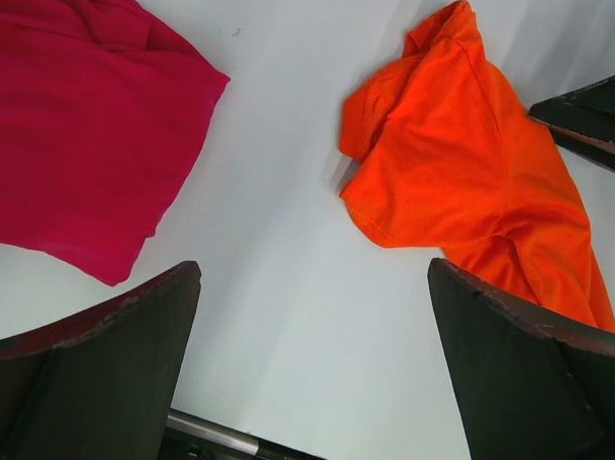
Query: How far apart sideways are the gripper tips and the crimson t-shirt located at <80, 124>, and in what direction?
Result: left by 169 millimetres
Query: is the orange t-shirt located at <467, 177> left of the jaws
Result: no
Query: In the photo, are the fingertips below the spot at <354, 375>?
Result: no
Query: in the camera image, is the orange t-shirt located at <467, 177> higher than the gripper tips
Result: yes
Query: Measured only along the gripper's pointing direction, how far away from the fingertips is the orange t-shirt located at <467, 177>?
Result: 176 millimetres
